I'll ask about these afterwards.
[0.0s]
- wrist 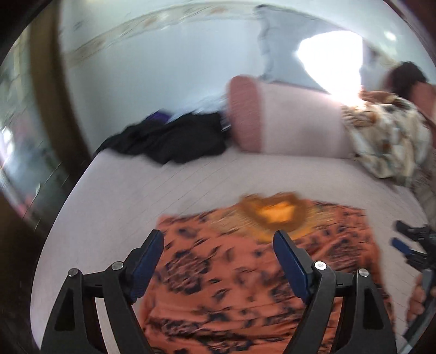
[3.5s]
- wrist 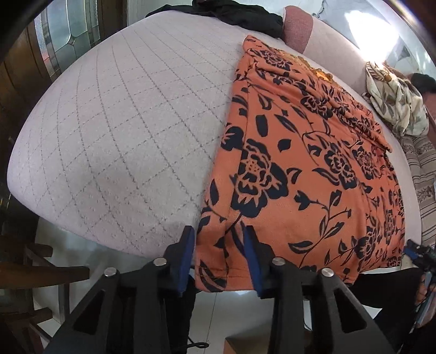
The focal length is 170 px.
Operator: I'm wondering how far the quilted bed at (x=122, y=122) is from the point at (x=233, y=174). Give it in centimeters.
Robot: 11.7
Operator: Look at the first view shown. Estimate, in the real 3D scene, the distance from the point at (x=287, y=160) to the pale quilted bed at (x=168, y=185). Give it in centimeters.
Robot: 32.6
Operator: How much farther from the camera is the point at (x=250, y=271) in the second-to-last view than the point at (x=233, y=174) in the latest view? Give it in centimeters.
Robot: 8.6
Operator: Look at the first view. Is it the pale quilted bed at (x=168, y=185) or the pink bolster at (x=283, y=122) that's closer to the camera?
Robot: pale quilted bed
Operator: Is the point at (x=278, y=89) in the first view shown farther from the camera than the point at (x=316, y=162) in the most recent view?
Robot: yes
